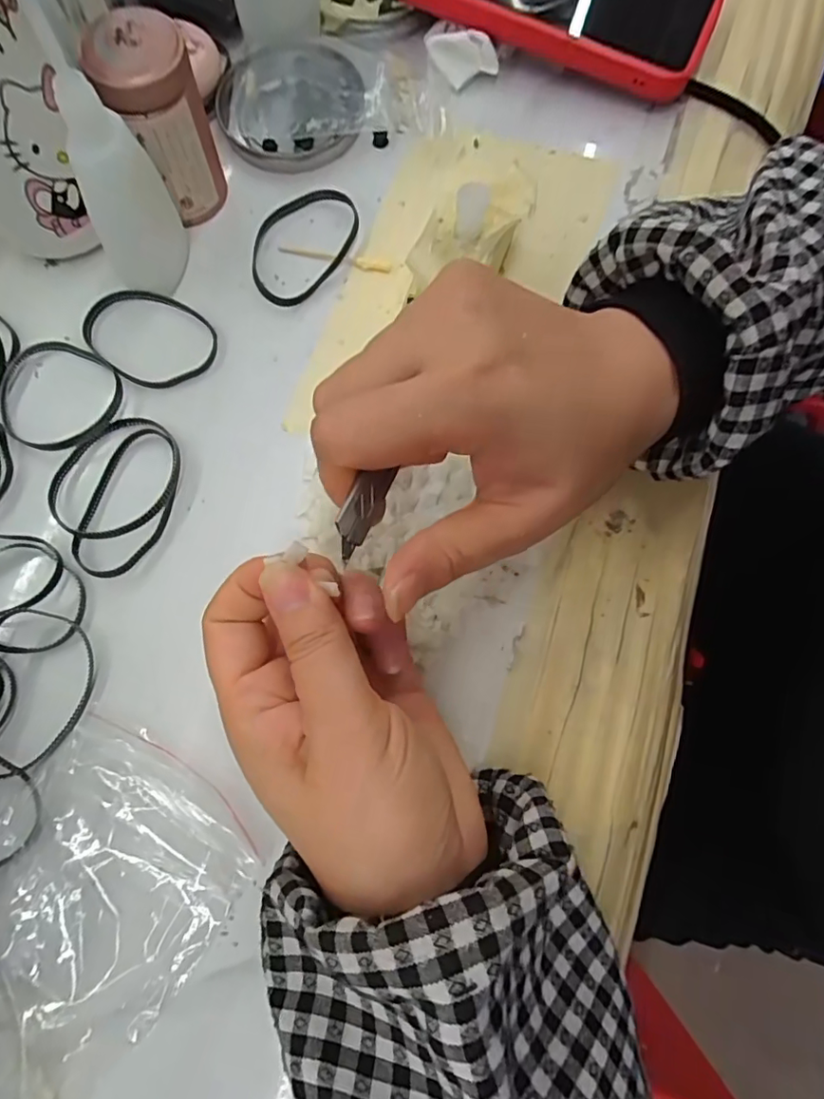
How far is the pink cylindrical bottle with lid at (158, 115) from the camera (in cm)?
25.7
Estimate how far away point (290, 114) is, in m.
0.288
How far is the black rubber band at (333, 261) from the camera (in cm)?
27.8
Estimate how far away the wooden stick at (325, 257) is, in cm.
27.6
